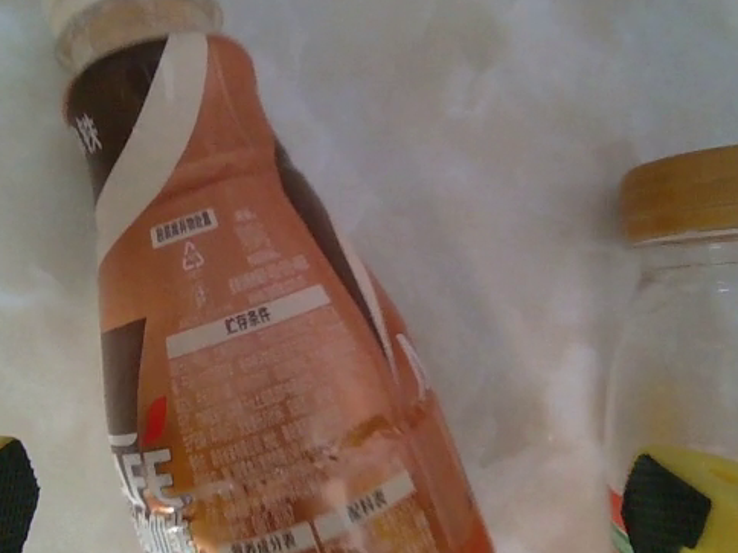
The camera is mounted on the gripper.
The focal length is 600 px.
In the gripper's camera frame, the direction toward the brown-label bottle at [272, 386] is up.
